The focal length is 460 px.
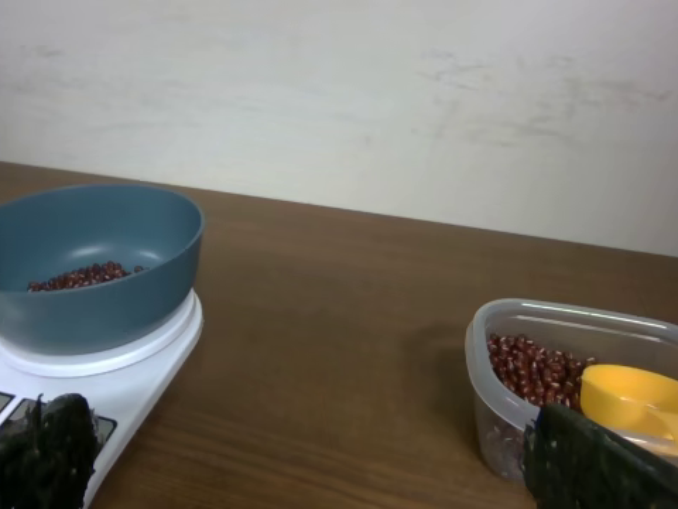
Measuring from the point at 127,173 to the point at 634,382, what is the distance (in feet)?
2.19

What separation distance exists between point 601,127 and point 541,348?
33.4cm

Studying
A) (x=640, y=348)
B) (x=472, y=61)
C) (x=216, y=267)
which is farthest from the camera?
(x=472, y=61)

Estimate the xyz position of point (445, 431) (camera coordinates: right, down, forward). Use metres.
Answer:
(0.072, 0.120, 0.314)

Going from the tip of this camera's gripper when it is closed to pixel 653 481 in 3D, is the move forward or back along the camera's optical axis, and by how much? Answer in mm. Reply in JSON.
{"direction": "back", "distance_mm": 30}

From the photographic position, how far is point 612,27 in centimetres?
48.6

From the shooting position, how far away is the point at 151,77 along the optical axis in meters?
0.60

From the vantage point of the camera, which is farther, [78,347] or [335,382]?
[335,382]

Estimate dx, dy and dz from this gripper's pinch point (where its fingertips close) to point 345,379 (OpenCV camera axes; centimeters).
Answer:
(0.9, 6.1, 25.6)

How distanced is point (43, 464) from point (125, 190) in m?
0.35

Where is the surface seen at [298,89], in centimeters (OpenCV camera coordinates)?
(-5.2, -20.8, 57.6)

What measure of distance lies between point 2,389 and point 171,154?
434 mm

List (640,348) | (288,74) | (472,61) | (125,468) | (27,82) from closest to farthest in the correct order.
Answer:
(125,468) → (640,348) → (472,61) → (288,74) → (27,82)

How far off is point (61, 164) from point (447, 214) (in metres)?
0.59

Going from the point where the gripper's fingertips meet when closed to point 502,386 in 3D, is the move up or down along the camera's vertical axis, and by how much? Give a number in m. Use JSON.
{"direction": "down", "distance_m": 0.036}

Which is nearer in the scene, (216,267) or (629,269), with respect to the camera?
(216,267)

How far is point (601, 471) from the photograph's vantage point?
2.95 inches

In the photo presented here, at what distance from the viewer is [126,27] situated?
579 mm

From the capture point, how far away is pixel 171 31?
1.874 ft

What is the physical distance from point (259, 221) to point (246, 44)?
220 mm

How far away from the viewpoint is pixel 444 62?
1.742ft

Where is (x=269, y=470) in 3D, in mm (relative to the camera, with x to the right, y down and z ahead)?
(-43, 131, 277)

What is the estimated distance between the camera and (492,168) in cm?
57.6

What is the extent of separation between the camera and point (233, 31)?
558mm

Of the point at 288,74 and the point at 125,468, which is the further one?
the point at 288,74

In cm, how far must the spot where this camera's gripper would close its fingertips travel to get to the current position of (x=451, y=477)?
22.7

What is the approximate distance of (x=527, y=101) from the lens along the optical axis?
0.53 metres
